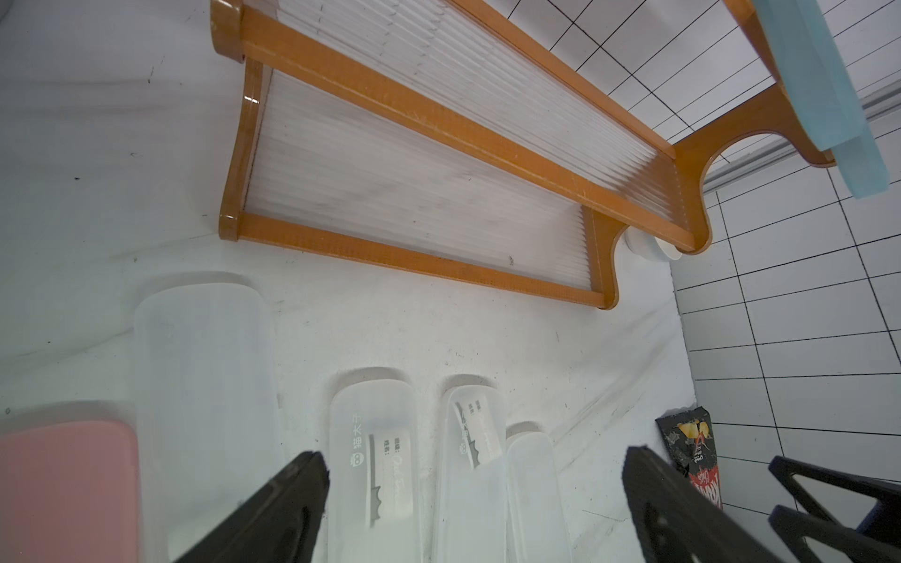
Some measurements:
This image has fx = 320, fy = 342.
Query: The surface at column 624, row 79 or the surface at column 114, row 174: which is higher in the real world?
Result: surface at column 624, row 79
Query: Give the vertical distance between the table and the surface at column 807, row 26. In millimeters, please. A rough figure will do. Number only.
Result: 302
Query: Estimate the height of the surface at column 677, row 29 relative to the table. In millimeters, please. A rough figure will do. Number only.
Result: 203
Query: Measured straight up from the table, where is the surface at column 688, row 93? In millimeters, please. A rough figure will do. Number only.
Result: 168
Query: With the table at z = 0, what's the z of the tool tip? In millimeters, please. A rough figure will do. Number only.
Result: 214
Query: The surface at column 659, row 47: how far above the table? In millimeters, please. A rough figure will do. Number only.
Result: 179
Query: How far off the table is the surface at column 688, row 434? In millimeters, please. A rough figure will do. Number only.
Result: 29
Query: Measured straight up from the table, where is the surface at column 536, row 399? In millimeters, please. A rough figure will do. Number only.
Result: 0
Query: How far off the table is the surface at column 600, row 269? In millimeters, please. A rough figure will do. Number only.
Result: 19
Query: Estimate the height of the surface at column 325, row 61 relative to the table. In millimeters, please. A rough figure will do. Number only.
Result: 154
